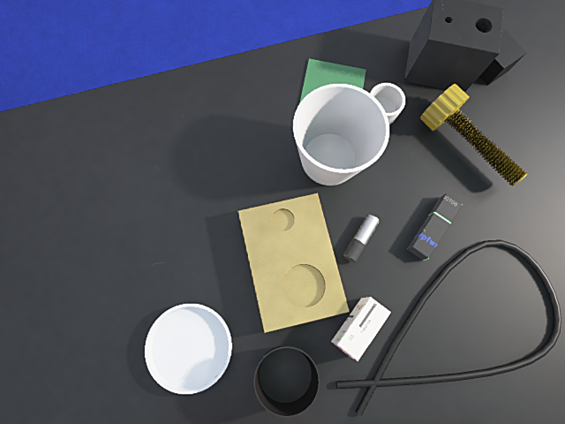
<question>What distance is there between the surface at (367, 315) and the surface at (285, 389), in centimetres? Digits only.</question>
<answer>10.3</answer>
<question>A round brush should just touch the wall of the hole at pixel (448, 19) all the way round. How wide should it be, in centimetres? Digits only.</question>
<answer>0.8</answer>
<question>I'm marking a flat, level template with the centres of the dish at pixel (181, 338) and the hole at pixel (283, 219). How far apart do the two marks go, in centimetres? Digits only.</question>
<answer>14.9</answer>
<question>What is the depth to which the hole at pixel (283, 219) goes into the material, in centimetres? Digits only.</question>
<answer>0.4</answer>
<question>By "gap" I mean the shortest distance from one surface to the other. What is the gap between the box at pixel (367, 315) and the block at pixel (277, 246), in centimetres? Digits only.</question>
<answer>0.5</answer>
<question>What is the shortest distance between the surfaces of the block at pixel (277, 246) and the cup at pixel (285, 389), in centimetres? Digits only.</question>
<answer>1.4</answer>
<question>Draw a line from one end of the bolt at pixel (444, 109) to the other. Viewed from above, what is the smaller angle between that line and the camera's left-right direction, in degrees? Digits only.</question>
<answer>49</answer>
